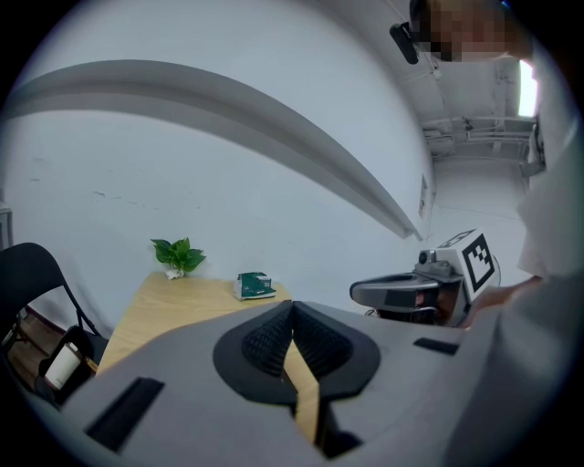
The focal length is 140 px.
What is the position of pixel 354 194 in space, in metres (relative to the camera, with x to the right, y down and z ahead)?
(0.441, -0.275, 0.909)

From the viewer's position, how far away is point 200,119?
1.344ft

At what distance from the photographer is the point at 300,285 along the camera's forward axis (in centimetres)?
83.3

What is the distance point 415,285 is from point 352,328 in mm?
117

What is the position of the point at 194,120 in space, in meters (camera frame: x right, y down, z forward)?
(-0.401, -0.465, 0.400)

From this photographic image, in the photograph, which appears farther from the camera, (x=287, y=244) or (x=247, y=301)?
(x=287, y=244)

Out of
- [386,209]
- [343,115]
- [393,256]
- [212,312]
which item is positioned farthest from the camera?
[393,256]

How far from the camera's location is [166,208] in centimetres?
42.9

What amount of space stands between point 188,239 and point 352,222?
3.247 ft

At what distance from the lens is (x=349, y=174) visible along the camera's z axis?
82.1cm

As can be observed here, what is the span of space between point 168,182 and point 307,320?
25.49 inches

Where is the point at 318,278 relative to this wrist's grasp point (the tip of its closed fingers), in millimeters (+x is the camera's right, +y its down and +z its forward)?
(166, 253, 786)

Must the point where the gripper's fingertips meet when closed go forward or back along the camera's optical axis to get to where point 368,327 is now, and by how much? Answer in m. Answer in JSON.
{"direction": "back", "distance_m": 0.048}

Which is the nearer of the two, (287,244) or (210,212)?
(210,212)

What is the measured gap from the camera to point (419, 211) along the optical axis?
140.5 centimetres

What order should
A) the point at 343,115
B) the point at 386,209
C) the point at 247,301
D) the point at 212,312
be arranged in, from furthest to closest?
1. the point at 386,209
2. the point at 343,115
3. the point at 247,301
4. the point at 212,312

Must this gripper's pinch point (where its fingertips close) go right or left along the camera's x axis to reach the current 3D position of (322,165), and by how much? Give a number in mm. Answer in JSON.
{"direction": "right", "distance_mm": 166}

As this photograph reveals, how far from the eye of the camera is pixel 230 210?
1.829ft

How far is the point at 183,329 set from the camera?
55mm

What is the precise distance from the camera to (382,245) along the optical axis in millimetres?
1276

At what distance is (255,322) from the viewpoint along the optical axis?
0.072m

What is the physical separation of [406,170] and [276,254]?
140.9 cm

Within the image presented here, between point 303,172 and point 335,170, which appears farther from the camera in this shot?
point 335,170

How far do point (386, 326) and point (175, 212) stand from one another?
663mm

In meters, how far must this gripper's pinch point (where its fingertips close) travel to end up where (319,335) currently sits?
0.039

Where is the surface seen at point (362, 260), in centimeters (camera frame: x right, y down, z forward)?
(62.3, 23.9, 112.8)

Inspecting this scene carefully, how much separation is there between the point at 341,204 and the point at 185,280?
94.3 cm
